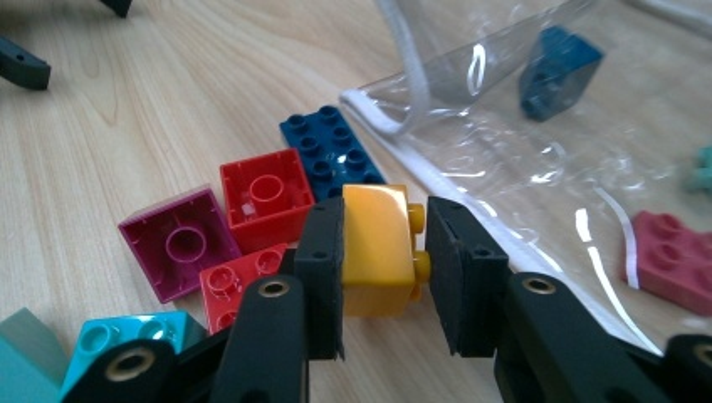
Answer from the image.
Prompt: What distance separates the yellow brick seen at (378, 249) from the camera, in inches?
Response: The camera is 3.7 inches from the yellow brick seen at (378, 249).

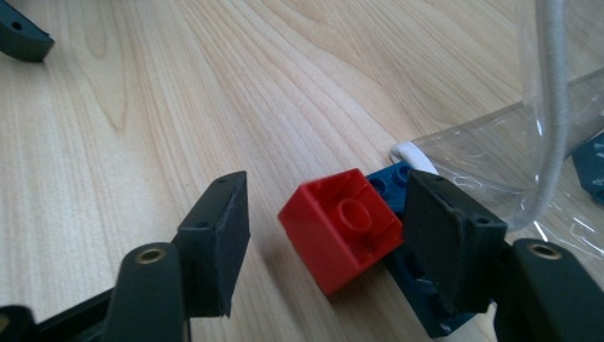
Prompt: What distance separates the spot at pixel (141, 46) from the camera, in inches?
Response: The camera is 6.4 inches from the spot at pixel (141, 46).

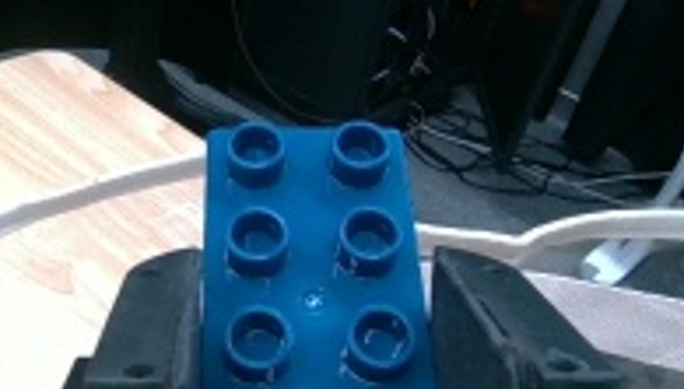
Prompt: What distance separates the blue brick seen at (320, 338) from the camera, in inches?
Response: The camera is 4.2 inches from the blue brick seen at (320, 338).

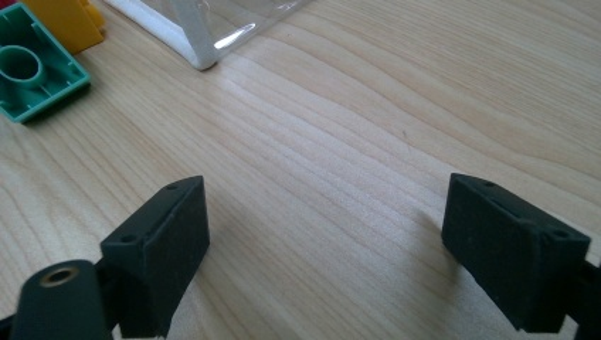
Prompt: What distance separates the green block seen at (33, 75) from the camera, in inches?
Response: The camera is 4.9 inches from the green block seen at (33, 75).

